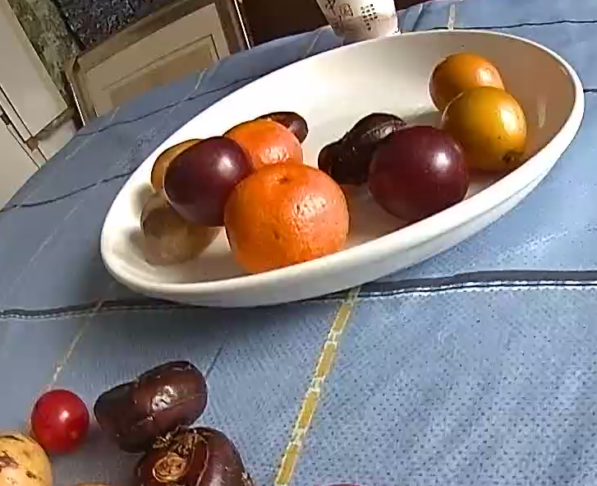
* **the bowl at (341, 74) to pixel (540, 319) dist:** 25.1 cm.
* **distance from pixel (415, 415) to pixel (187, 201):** 12.8 cm.
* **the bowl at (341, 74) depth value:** 35.1 cm.
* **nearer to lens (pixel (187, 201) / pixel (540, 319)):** Pixel (540, 319).
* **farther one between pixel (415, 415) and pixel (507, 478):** Pixel (415, 415).
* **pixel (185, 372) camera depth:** 16.7 cm.
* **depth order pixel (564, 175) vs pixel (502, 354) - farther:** Pixel (564, 175).
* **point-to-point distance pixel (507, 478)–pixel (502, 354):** 4.3 cm.
